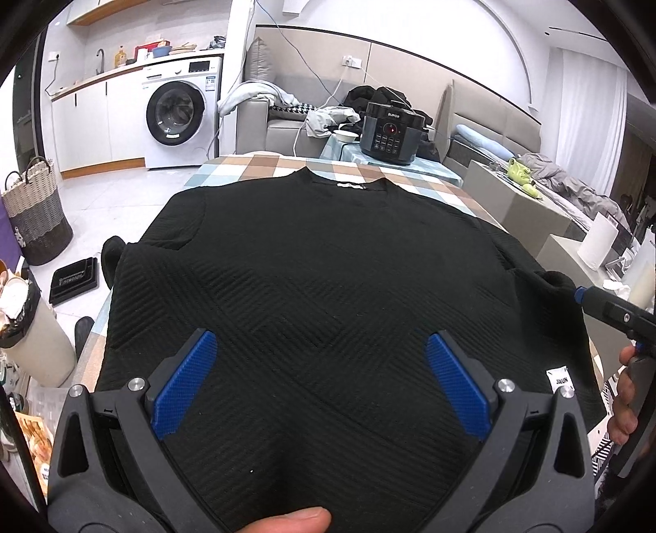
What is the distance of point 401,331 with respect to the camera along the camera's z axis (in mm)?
258

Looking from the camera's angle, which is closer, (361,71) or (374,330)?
(374,330)

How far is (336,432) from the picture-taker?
6.54 inches

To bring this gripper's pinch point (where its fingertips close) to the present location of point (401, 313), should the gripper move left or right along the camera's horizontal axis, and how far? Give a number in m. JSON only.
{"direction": "right", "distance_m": 0.092}

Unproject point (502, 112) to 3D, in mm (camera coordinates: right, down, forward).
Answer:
(2490, -2011, 2406)

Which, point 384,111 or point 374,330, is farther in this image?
point 384,111

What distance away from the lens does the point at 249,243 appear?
1.110ft

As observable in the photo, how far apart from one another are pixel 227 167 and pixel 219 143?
2.140 m

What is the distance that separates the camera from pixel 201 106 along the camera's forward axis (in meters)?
2.039

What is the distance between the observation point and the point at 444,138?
2505 millimetres

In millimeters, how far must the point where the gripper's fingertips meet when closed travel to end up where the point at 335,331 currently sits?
122

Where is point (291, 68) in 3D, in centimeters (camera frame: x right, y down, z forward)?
(-36.1, -225.3, 237.6)

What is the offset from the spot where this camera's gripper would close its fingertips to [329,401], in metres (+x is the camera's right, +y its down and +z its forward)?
(0.007, 0.085, 0.058)

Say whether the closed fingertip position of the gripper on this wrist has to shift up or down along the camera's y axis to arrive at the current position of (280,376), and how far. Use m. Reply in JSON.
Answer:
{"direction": "down", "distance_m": 0.067}

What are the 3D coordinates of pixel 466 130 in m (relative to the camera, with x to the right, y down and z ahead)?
(1.703, -1.511, 2.369)

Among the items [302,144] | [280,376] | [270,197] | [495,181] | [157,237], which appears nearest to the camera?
[280,376]

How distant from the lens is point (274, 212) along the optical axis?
415mm

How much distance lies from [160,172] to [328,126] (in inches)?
73.46

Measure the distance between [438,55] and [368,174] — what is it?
3.166 m

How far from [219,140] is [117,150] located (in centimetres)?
136.8

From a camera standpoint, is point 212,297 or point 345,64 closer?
point 212,297

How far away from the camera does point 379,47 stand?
227.6 centimetres

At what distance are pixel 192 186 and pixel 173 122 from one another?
243.7cm

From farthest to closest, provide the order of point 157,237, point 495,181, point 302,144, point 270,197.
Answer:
point 302,144 > point 495,181 > point 270,197 > point 157,237

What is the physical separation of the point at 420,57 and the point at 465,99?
0.794m

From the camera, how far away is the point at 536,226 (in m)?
0.869

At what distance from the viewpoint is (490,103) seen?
2.373 meters
